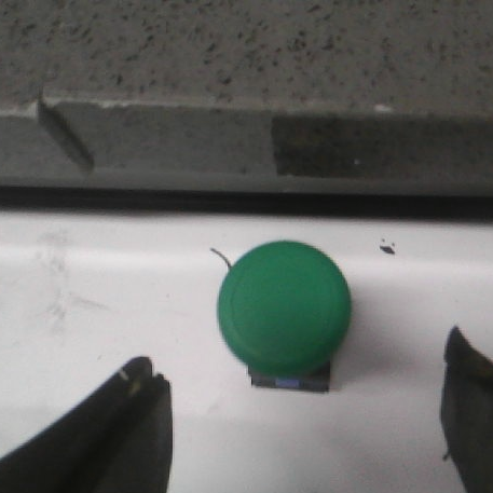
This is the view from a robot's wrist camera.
Q: Looking at the picture, what's the actual width of the green cap? [cm]
A: 3.7
